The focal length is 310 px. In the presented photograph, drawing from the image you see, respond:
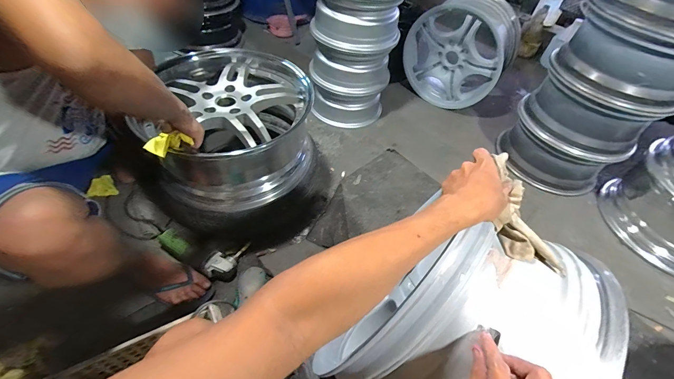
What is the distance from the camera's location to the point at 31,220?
446 millimetres

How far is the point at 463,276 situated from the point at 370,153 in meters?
0.934

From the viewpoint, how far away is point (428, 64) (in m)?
1.520

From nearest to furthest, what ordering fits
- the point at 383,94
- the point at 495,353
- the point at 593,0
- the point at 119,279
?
the point at 495,353 → the point at 119,279 → the point at 593,0 → the point at 383,94

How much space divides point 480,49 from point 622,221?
886 millimetres

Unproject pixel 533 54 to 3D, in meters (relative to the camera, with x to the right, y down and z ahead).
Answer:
(1.245, -0.855, 1.929)

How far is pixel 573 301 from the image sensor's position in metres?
0.406

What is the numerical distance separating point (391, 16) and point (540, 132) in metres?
0.751

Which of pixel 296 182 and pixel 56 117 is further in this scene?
pixel 296 182

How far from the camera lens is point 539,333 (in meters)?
0.382

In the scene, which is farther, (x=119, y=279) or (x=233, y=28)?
(x=233, y=28)

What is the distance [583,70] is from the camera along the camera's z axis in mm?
1032

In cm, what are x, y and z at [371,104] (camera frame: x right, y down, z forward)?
(15.3, -38.4, 137.5)

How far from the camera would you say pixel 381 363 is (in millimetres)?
399

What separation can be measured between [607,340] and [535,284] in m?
0.097

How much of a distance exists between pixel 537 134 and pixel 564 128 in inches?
3.54

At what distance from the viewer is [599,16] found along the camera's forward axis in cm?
94.5

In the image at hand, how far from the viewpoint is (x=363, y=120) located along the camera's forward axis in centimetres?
140.8

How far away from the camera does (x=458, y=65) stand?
4.706 ft

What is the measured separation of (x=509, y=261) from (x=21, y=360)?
3.405ft

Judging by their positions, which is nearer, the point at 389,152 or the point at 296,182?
the point at 296,182

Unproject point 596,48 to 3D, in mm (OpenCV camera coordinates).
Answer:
(835, -453, 983)

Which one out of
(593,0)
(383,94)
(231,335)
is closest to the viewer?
(231,335)
